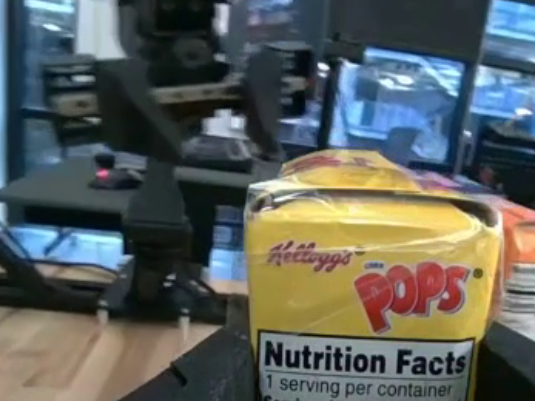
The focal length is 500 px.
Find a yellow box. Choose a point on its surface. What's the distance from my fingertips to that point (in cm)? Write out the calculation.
Where the fingertips would meet: pixel (363, 321), depth ≈ 10.9 cm
Yellow box: pixel (375, 245), depth ≈ 7.9 cm
Forward = object depth - fingertip depth = 7.9 - 10.9 = -3.0 cm
Right of the fingertips ≈ -0.1 cm
Down from the fingertips ≈ -1.7 cm
Total distance = sqrt(forward^2 + right^2 + down^2) = sqrt((-3.0)^2 + (-0.1)^2 + (-1.7)^2) = 3.4 cm
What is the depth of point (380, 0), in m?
3.469
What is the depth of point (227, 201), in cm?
105.8
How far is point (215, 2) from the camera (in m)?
0.331
